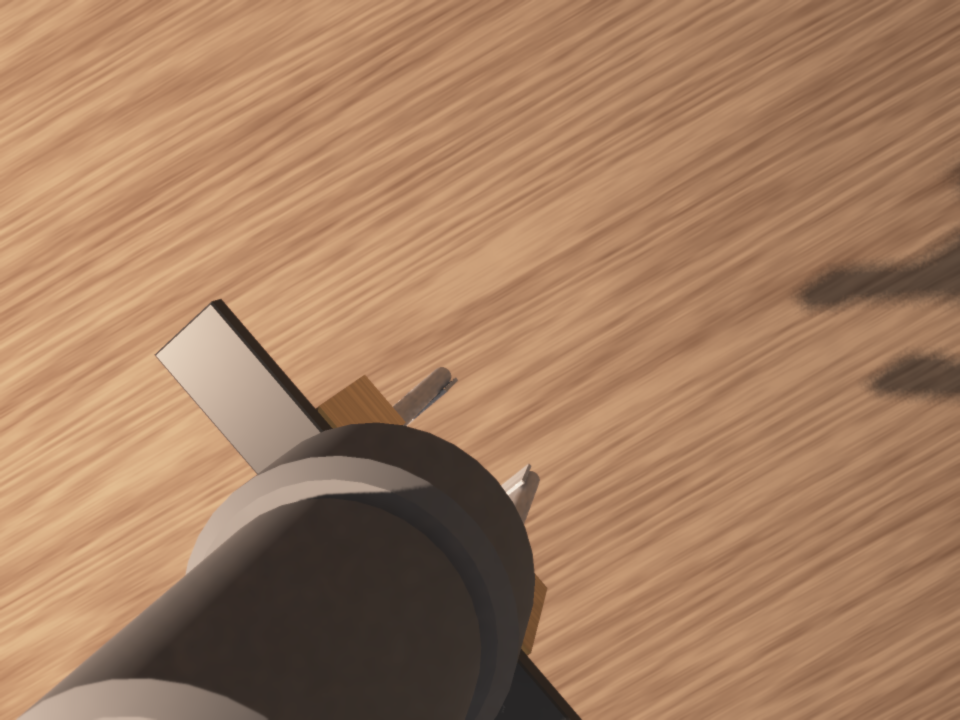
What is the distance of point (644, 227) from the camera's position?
561 millimetres

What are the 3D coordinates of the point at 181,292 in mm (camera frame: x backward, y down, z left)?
(-567, -36, 161)

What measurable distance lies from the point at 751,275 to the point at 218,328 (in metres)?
0.396

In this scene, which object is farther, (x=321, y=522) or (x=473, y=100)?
(x=473, y=100)

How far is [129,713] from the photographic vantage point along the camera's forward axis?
0.381ft

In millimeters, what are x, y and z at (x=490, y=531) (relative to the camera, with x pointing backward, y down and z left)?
(-192, 31, -2)

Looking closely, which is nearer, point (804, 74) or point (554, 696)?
point (554, 696)

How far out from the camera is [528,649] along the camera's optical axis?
231 millimetres

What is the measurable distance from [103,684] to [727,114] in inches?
19.76

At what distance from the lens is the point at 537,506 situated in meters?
0.567

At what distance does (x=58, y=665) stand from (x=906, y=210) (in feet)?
1.707

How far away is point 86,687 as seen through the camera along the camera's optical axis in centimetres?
11.9

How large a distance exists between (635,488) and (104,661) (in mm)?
459

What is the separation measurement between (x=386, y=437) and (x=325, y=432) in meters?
0.017

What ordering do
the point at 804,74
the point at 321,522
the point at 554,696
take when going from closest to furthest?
the point at 321,522
the point at 554,696
the point at 804,74

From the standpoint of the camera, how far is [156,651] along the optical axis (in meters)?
0.126

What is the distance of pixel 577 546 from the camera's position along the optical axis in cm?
56.7

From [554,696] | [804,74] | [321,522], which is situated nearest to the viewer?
[321,522]

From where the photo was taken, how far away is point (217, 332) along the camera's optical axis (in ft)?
0.728

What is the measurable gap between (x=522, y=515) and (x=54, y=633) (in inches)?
15.20

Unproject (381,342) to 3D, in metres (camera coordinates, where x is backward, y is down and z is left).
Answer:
(-0.566, -0.009, 0.053)

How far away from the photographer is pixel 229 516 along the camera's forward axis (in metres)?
0.192

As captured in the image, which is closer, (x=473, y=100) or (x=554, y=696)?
(x=554, y=696)
